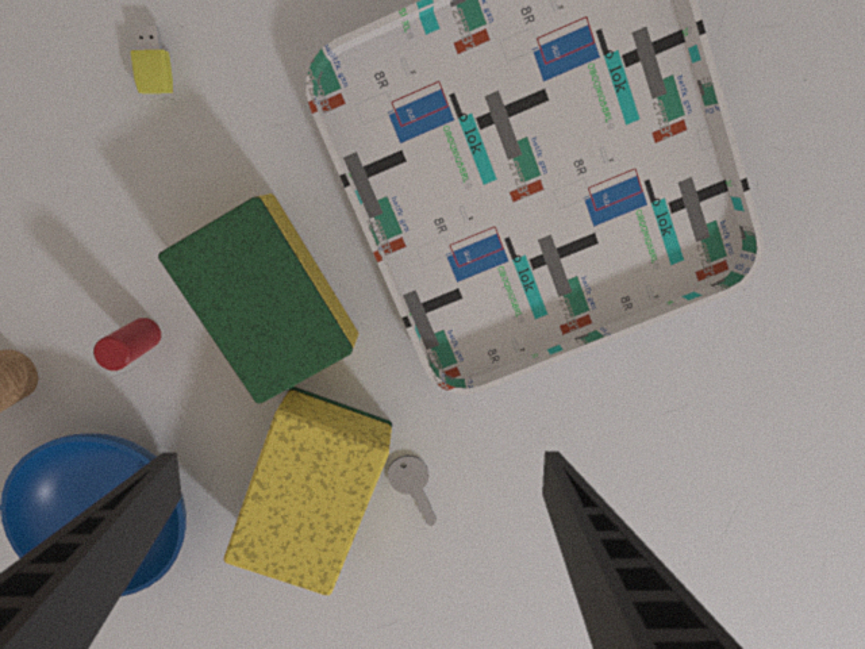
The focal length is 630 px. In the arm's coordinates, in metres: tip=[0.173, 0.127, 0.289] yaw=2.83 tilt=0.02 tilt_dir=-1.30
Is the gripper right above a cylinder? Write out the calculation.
Cylinder: at (127, 344)
Going straight down, the gripper lands at: (404, 263)
Gap right in the picture ~ -0.146 m
Gap up in the picture ~ -0.037 m
Picture right, in the arm's axes = (cos(yaw), sin(yaw)) = (cos(2.83), sin(2.83)) = (-0.952, 0.307)
Picture up, in the arm's axes = (-sin(yaw), cos(yaw)) = (-0.307, -0.952)
Move = gap right * picture right + gap up * picture up = -0.146 * (-0.952, 0.307) + (-0.037) * (-0.307, -0.952) = (0.150, -0.010) m
Goal = tip + move = (0.173, 0.127) + (0.150, -0.010) = (0.323, 0.117) m
Length of the move = sqrt(0.150**2 + (-0.010)**2) = 0.150 m
Lined up (within 0.02 m)? 0.150 >= 0.02, so no
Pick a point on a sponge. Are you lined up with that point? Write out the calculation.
Sponge: at (261, 296)
Going straight down, the gripper lands at: (404, 263)
Gap right in the picture ~ -0.074 m
Gap up in the picture ~ -0.012 m
Picture right, in the arm's axes = (cos(yaw), sin(yaw)) = (cos(2.83), sin(2.83)) = (-0.952, 0.307)
Picture up, in the arm's axes = (-sin(yaw), cos(yaw)) = (-0.307, -0.952)
Move = gap right * picture right + gap up * picture up = -0.074 * (-0.952, 0.307) + (-0.012) * (-0.307, -0.952) = (0.074, -0.011) m
Goal = tip + move = (0.173, 0.127) + (0.074, -0.011) = (0.247, 0.116) m
Length of the move = sqrt(0.074**2 + (-0.011)**2) = 0.075 m
Lined up (within 0.02 m)? 0.075 >= 0.02, so no
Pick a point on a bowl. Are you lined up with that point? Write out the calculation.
Bowl: at (73, 487)
Going straight down, the gripper lands at: (404, 263)
Gap right in the picture ~ -0.209 m
Gap up in the picture ~ -0.142 m
Picture right, in the arm's axes = (cos(yaw), sin(yaw)) = (cos(2.83), sin(2.83)) = (-0.952, 0.307)
Picture up, in the arm's axes = (-sin(yaw), cos(yaw)) = (-0.307, -0.952)
Move = gap right * picture right + gap up * picture up = -0.209 * (-0.952, 0.307) + (-0.142) * (-0.307, -0.952) = (0.243, 0.071) m
Goal = tip + move = (0.173, 0.127) + (0.243, 0.071) = (0.416, 0.198) m
Length of the move = sqrt(0.243**2 + 0.071**2) = 0.253 m
Lined up (within 0.02 m)? 0.253 >= 0.02, so no
